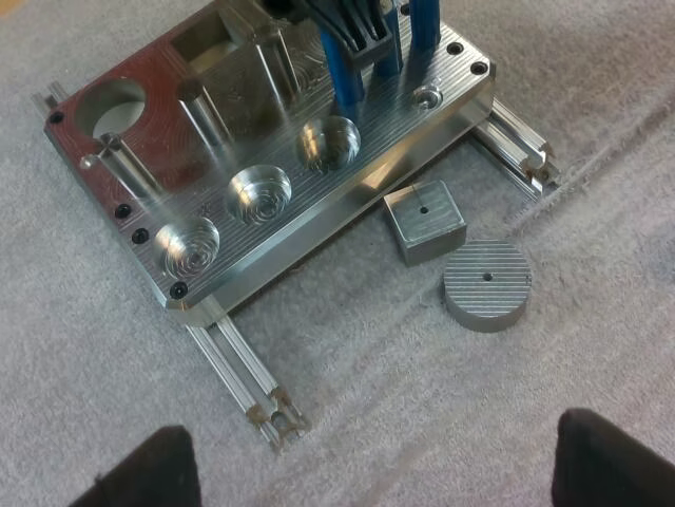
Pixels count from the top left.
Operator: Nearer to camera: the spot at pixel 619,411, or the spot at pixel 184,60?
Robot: spot at pixel 619,411
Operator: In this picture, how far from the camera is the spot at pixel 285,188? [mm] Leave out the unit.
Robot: 383
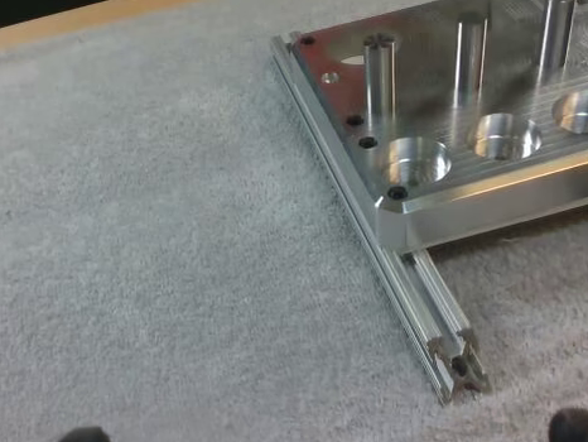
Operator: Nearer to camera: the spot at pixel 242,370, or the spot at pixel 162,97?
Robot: spot at pixel 242,370
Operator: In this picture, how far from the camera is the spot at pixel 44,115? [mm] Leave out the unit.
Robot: 590
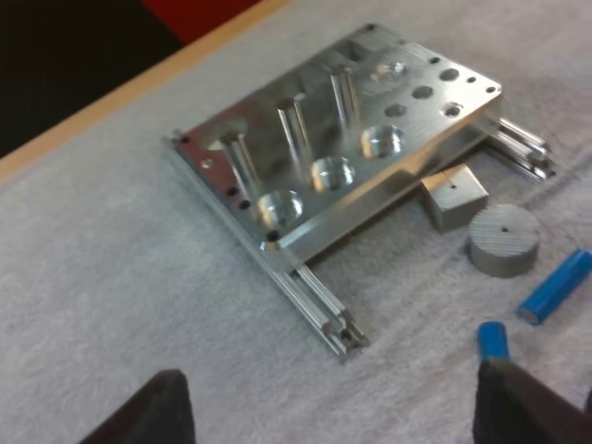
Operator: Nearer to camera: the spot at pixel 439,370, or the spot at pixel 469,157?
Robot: spot at pixel 439,370
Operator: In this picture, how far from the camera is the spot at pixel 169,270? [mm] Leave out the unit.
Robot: 512
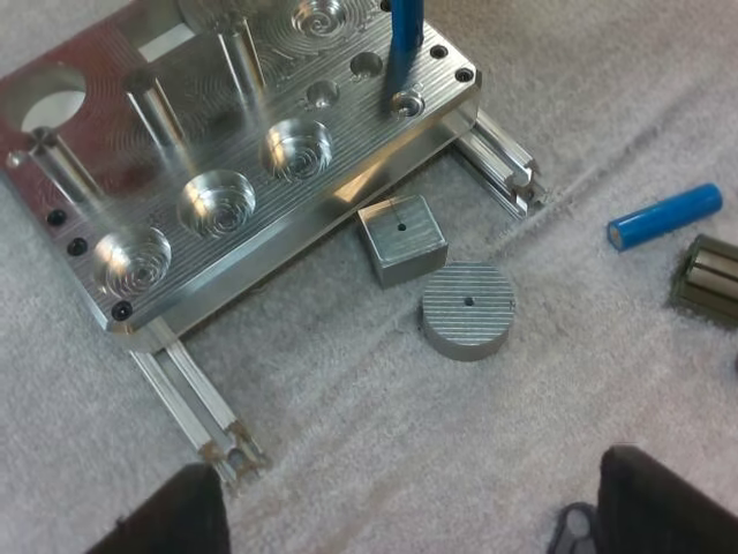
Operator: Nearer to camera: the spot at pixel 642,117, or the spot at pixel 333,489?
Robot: spot at pixel 333,489
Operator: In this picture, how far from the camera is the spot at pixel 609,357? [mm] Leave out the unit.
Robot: 387
